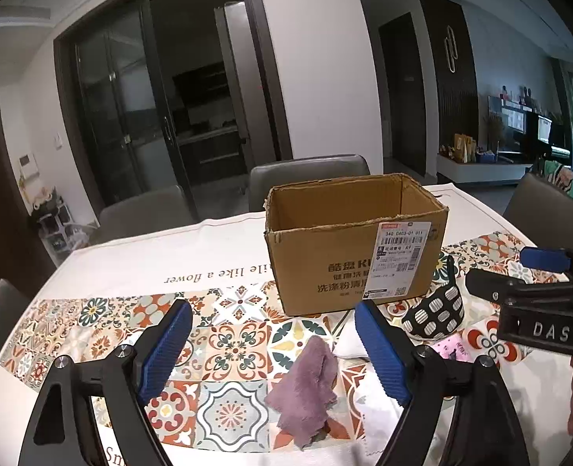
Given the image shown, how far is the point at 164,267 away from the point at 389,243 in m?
0.475

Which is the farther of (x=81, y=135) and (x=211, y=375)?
(x=81, y=135)

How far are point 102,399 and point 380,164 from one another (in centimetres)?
168.0

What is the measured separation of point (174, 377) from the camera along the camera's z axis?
0.266m

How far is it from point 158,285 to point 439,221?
20.27 inches

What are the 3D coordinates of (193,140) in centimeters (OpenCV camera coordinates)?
(-127.6, -129.7, 299.8)

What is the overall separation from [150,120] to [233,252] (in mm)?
1354

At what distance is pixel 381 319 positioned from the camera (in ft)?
0.312

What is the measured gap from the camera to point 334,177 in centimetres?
68.5

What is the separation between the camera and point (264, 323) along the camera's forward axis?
1.122 feet

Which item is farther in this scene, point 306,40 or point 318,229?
point 306,40

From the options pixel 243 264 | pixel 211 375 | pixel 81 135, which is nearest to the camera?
pixel 211 375

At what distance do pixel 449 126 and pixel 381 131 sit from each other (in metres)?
1.439

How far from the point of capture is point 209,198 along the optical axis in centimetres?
284.5

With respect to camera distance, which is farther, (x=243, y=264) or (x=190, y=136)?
(x=190, y=136)

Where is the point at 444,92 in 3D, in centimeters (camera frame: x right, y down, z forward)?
(167.3, -146.2, 179.8)

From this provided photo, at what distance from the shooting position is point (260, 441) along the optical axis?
18.9 cm

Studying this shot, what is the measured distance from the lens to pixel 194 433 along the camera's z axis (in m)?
0.196

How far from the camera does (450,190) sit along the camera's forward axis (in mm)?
625

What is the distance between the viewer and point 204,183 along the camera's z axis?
3305mm

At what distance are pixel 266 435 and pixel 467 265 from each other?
43.0 centimetres

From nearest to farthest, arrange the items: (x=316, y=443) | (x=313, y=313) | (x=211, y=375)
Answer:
(x=316, y=443), (x=211, y=375), (x=313, y=313)

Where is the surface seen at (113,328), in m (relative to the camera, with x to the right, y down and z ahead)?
(-0.331, 0.183, 0.350)
